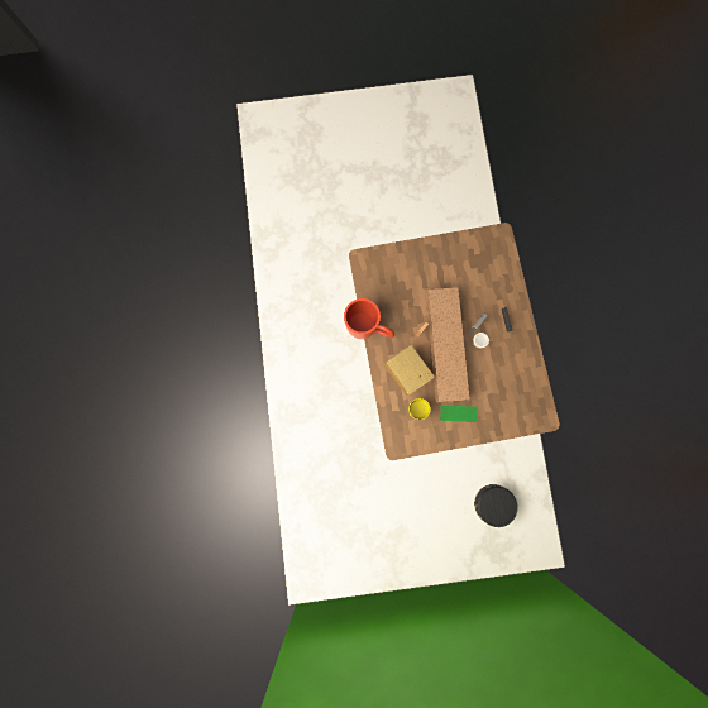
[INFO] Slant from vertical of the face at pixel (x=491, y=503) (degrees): 90
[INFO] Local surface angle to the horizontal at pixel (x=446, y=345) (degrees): 0
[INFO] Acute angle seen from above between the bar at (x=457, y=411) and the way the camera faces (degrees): 84
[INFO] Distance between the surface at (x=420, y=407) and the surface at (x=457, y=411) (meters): 0.08
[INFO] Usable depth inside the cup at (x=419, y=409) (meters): 0.03
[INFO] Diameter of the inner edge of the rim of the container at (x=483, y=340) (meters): 0.03
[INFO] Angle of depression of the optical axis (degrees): 82
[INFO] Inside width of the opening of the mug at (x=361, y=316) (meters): 0.07
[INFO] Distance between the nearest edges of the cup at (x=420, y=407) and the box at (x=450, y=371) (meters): 0.02
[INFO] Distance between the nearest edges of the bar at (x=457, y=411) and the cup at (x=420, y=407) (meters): 0.03
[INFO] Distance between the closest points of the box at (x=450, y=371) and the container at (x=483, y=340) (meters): 0.03
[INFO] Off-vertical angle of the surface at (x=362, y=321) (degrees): 89
